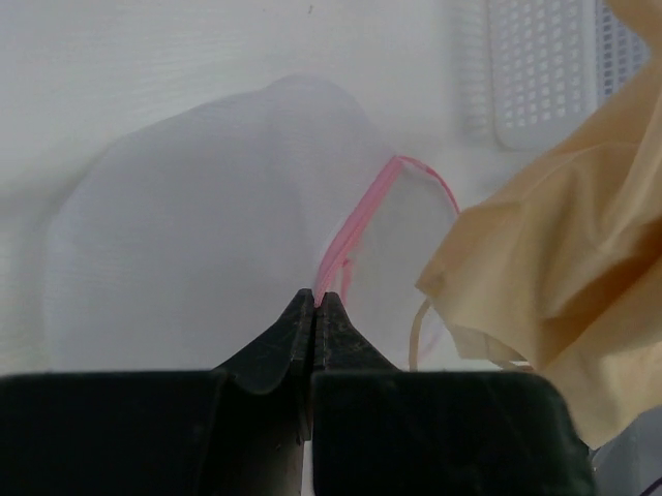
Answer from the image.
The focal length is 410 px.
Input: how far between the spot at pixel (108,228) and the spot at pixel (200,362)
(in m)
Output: around 0.089 m
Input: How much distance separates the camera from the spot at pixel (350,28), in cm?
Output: around 28.9 cm
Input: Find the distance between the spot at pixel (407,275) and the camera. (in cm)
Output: around 33.4 cm
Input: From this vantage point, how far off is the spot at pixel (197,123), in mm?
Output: around 226 mm
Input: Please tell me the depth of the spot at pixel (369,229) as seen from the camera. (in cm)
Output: around 30.7 cm
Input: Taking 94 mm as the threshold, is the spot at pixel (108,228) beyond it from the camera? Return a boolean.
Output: true
